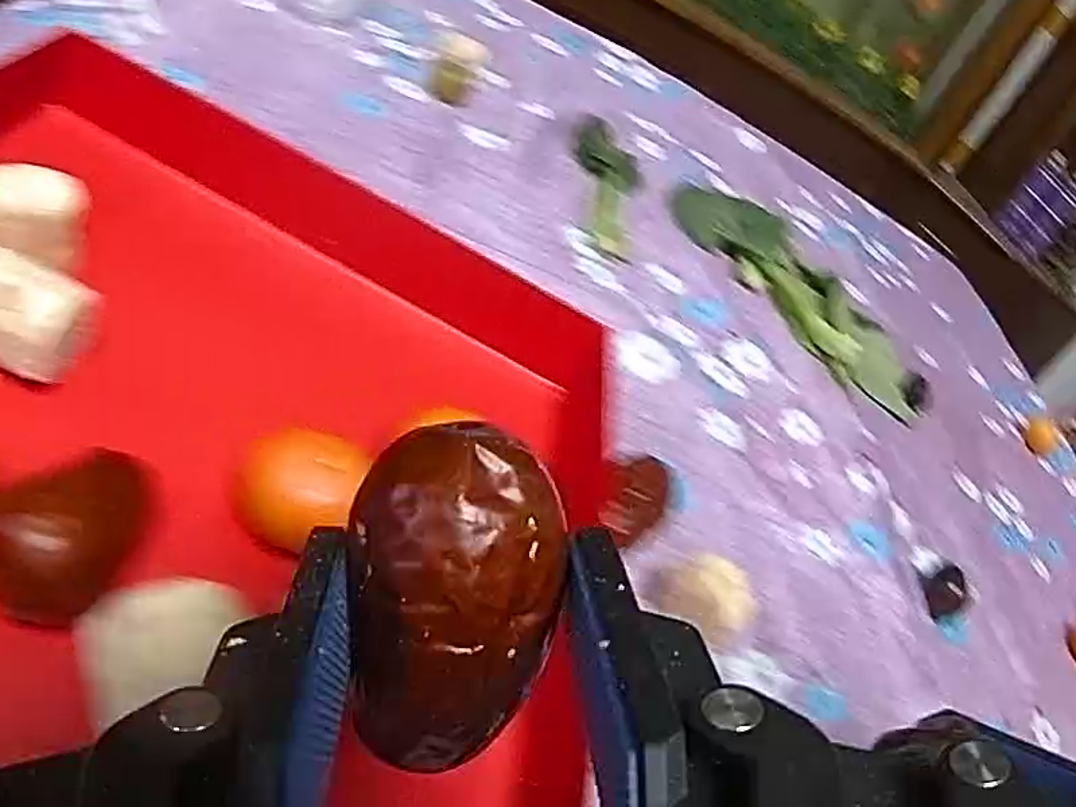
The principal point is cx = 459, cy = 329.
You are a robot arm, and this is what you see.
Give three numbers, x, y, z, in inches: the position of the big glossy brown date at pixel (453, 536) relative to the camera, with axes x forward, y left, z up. (4.1, 0.0, -1.0)
